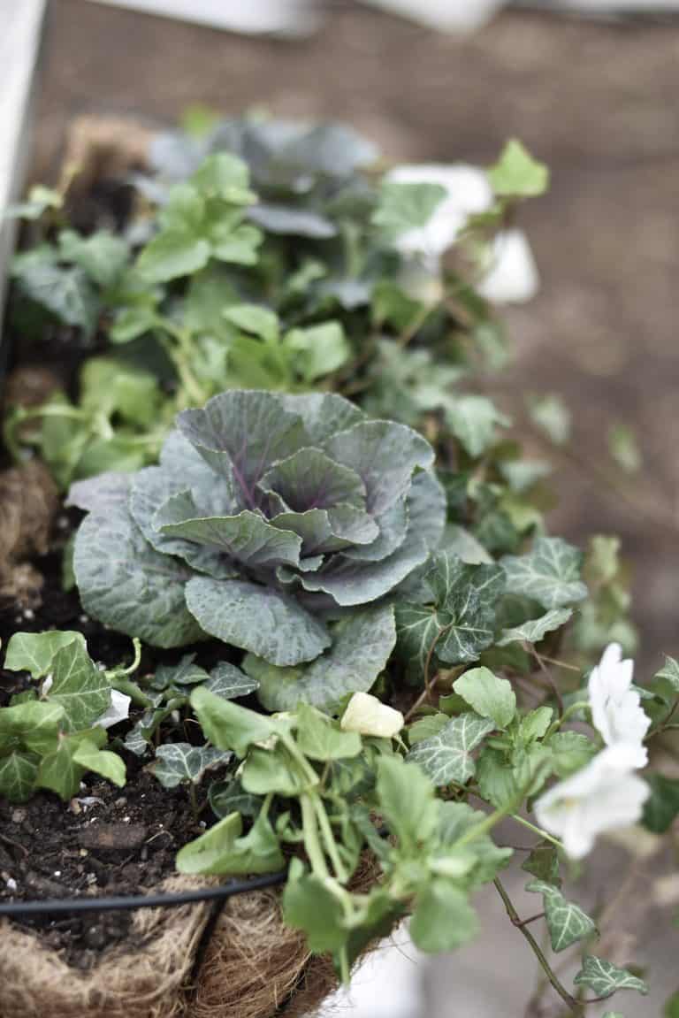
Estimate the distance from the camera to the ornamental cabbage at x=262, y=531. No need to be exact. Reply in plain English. The ornamental cabbage at x=262, y=531 sits 835 mm from the camera.
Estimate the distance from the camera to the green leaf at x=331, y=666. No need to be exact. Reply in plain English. The green leaf at x=331, y=666 sits 850 mm from the camera.
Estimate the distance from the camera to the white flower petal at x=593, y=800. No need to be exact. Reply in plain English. The white flower petal at x=593, y=800 sits 713 mm from the camera.
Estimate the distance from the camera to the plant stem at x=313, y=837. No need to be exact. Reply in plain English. The plant stem at x=313, y=837 sits 755 mm from the camera.
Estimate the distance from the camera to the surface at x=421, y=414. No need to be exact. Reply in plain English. The surface at x=421, y=414 sits 1058 mm from the camera.
